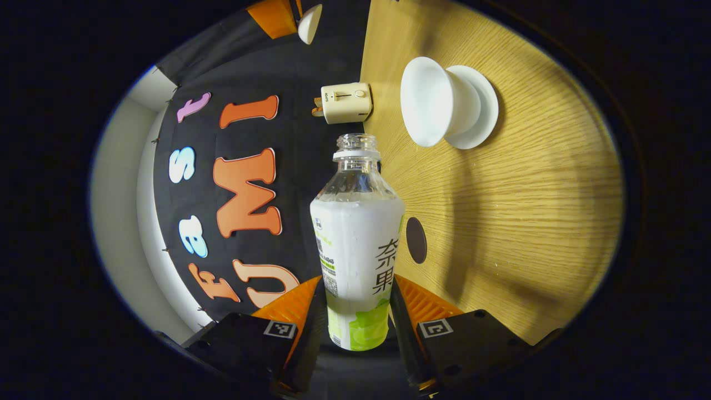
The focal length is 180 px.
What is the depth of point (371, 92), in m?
0.476
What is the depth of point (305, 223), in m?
0.642
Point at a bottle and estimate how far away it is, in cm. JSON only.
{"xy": [356, 206], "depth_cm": 8.4}
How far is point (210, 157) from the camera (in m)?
0.604
